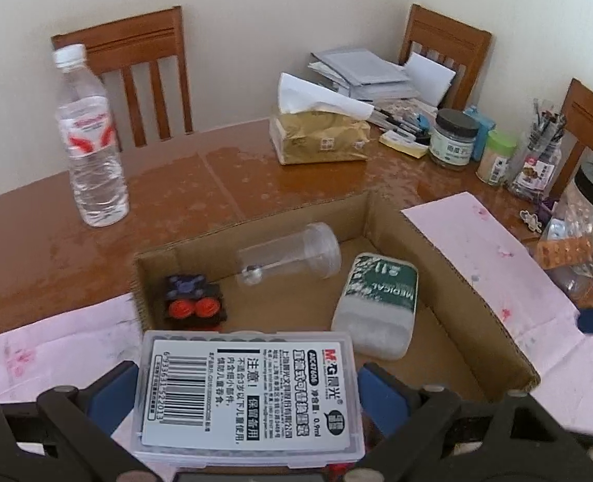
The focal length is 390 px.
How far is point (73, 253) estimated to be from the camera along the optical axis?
39.5cm

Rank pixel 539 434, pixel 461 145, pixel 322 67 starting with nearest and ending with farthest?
pixel 539 434 < pixel 461 145 < pixel 322 67

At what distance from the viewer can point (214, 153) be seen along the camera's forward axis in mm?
561

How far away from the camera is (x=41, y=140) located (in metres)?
0.986

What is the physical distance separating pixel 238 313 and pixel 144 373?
20.9cm

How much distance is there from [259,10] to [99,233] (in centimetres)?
102.5

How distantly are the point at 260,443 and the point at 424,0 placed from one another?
5.293 ft

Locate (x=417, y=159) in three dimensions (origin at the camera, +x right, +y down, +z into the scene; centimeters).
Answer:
(19.5, -13.1, 58.9)

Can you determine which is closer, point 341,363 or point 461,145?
point 341,363

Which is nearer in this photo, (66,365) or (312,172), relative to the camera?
(66,365)

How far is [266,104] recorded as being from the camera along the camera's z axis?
4.457 ft

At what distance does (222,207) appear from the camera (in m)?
0.469

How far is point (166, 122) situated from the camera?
1.130 m

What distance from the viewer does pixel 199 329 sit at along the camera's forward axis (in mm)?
314

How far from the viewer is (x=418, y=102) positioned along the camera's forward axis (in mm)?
1157

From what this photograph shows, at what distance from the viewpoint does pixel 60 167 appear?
1.073 m

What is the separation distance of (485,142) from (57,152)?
116.6 cm

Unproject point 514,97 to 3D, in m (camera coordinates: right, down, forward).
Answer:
(0.733, -0.484, 1.073)

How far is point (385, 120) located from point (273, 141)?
224 millimetres

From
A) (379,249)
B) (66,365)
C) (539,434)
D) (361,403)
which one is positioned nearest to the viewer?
(539,434)

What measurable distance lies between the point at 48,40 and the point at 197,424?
115.3 centimetres

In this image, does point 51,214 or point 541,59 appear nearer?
point 51,214

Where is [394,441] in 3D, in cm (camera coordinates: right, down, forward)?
(2.1, 4.0, 7.0)
